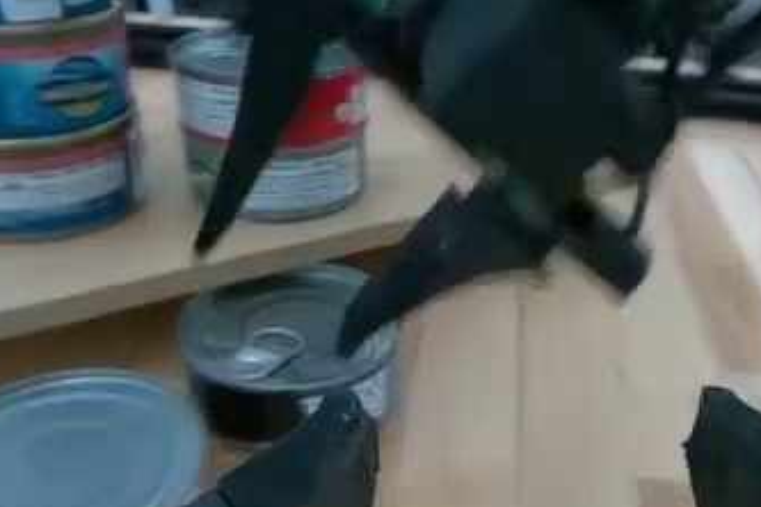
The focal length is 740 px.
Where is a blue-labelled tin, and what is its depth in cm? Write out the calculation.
Position in the image: (1, 81)
Opposite edges: (2, 28), (6, 137)
Apparent size = √((6 − 2)² + (137 − 28)²) = 109 px
Real size ≈ 4.0 cm
Distance from the camera = focal length × real size ÷ apparent size = 740 × 4.0 ÷ 109 = 27.2 cm
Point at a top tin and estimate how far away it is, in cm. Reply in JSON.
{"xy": [55, 464], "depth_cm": 22.4}
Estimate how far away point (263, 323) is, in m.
0.294
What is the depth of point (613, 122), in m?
0.174
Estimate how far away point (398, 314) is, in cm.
25.3
